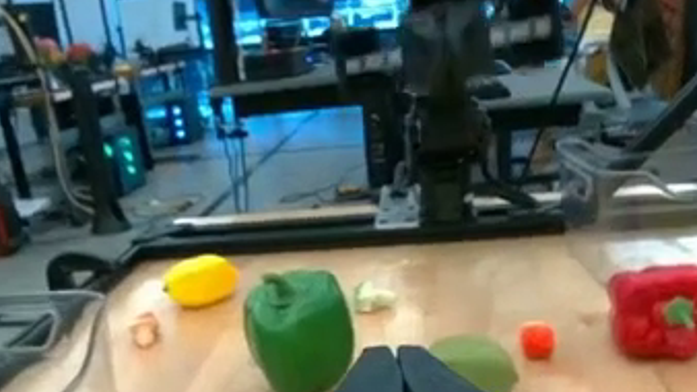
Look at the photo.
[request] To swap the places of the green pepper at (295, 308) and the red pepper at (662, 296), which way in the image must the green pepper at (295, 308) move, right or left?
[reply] Right
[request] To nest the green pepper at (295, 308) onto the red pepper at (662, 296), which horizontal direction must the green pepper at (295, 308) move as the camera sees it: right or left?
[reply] Right
